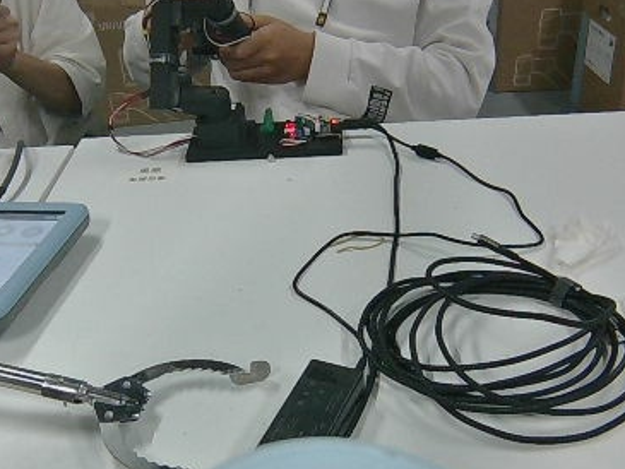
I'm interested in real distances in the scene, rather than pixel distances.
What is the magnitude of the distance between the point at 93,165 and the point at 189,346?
407 millimetres

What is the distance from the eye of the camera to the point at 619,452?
0.574 meters

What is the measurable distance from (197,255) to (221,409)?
232 millimetres

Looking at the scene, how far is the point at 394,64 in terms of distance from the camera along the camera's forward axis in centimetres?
121.5

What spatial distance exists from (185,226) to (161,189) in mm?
98

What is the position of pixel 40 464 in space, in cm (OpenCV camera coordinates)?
(-20.7, 17.5, 58.4)

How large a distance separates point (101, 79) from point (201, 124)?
1.626 feet

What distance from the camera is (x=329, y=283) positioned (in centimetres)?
76.7

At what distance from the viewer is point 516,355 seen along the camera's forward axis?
2.170ft

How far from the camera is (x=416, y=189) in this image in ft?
2.996

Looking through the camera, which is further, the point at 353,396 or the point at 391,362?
the point at 391,362

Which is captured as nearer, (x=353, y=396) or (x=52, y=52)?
(x=353, y=396)

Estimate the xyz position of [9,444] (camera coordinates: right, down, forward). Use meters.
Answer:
(-0.239, 0.165, 0.605)

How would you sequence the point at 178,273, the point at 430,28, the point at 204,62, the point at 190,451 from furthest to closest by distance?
the point at 430,28, the point at 204,62, the point at 178,273, the point at 190,451

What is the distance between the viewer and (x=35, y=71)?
4.249ft

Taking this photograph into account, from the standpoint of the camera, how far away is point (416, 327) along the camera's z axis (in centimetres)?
68.3

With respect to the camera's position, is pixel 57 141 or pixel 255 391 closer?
pixel 255 391

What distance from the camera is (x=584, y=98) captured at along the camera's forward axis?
271.2 centimetres

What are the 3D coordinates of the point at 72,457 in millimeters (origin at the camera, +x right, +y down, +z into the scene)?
(-183, 171, 589)

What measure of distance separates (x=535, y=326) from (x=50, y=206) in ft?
1.679

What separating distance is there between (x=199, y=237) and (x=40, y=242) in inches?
6.51

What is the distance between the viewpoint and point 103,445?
0.599 m

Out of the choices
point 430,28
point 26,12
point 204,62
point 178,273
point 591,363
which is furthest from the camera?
point 26,12
